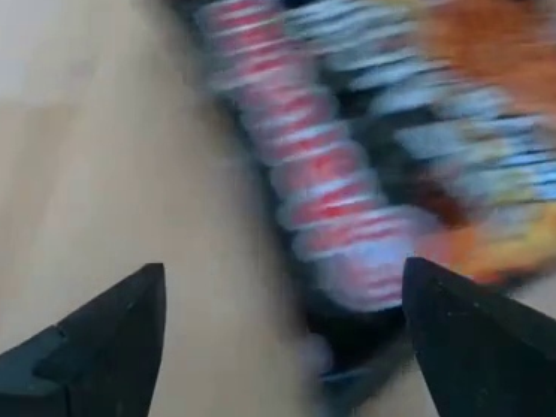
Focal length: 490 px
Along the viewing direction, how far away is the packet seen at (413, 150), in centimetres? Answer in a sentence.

The range from the camera to the packet seen at (413, 150) is 14.3 cm.

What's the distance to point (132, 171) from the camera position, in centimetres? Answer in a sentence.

In this image, the depth of point (132, 171) is roughly 15.6 cm.

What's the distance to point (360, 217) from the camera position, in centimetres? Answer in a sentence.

The range from the camera to point (360, 217) is 13.6 cm.

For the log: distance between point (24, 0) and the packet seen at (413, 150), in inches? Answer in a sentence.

Point (24, 0) and the packet seen at (413, 150) are 5.9 in apart.

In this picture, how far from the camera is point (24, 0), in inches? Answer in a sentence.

Seen from the camera, point (24, 0) lies at a depth of 6.9 in.

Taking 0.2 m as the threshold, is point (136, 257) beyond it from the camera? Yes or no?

no

